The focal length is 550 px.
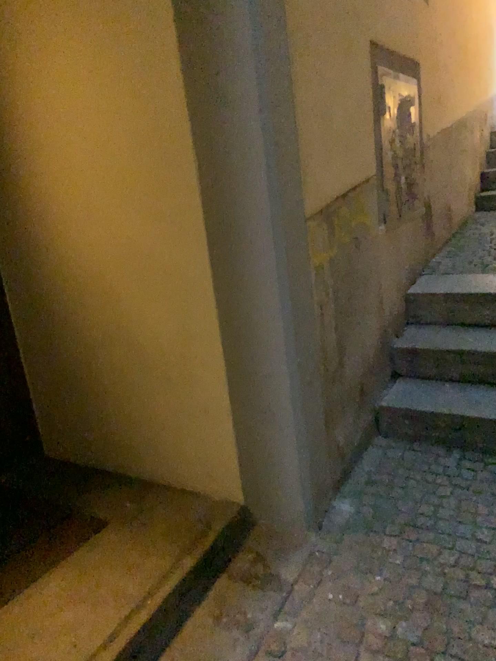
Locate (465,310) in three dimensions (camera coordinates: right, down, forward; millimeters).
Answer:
(1097, -67, 2746)

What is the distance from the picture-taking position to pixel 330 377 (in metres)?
2.02

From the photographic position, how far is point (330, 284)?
2.00 m

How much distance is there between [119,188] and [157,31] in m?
0.51

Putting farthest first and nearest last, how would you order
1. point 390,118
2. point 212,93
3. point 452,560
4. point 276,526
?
point 390,118
point 276,526
point 452,560
point 212,93

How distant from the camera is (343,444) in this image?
7.09 feet

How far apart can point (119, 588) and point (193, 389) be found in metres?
0.67

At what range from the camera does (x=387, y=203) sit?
2584 mm

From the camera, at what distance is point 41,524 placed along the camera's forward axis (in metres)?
2.03

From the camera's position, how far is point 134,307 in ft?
6.56

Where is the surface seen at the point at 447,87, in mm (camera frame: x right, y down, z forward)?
(1320, -1554, 3602)

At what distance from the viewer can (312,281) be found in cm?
186

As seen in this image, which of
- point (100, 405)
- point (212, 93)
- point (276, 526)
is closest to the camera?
point (212, 93)

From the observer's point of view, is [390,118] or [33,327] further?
[390,118]

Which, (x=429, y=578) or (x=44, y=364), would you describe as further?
(x=44, y=364)

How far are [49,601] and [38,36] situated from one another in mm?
1843

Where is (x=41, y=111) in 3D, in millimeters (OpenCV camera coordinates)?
(-741, -766, 1969)

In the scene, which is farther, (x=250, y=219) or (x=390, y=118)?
(x=390, y=118)

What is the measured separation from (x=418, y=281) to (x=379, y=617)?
1916 mm

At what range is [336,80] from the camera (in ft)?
6.53

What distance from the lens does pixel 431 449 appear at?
2326 mm

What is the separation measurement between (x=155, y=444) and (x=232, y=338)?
63 cm

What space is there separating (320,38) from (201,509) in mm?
1713
